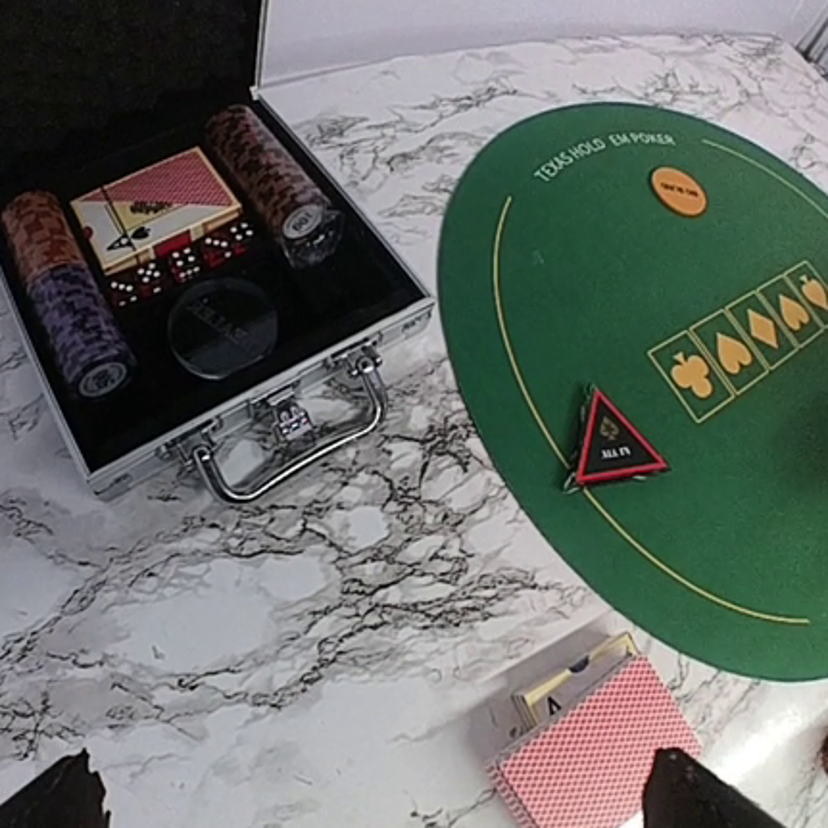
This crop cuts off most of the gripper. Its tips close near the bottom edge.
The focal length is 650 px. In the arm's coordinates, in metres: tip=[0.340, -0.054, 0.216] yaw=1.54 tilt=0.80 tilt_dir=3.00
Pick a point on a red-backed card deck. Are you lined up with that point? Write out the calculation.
Red-backed card deck: at (569, 780)
Where the gripper would land if lowered straight down: (321, 735)
Error right in the image ≈ 0.110 m
Error up in the image ≈ -0.025 m
Image right, in the arm's axes = (cos(yaw), sin(yaw)) = (cos(1.54), sin(1.54)) = (0.031, 1.000)
Image up, in the arm's axes = (-sin(yaw), cos(yaw)) = (-1.000, 0.031)
Move = error right × image right + error up × image up = 0.110 × (0.031, 1.000) + (-0.025) × (-1.000, 0.031) = (0.028, 0.109) m
New position = tip + move = (0.340, -0.054) + (0.028, 0.109) = (0.368, 0.055) m
Distance to move = √(0.028² + 0.109²) = 0.113 m
Lined up (within 0.02 m)? 0.113 ≥ 0.02, so no
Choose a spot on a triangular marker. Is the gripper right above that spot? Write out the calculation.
Triangular marker: at (615, 450)
Where the gripper would land if lowered straight down: (321, 735)
Error right in the image ≈ 0.162 m
Error up in the image ≈ 0.146 m
Image right, in the arm's axes = (cos(yaw), sin(yaw)) = (cos(1.54), sin(1.54)) = (0.031, 1.000)
Image up, in the arm's axes = (-sin(yaw), cos(yaw)) = (-1.000, 0.031)
Move = error right × image right + error up × image up = 0.162 × (0.031, 1.000) + 0.146 × (-1.000, 0.031) = (-0.141, 0.167) m
New position = tip + move = (0.340, -0.054) + (-0.141, 0.167) = (0.199, 0.113) m
Distance to move = √((-0.141)² + 0.167²) = 0.219 m
Lined up (within 0.02 m)? 0.219 ≥ 0.02, so no
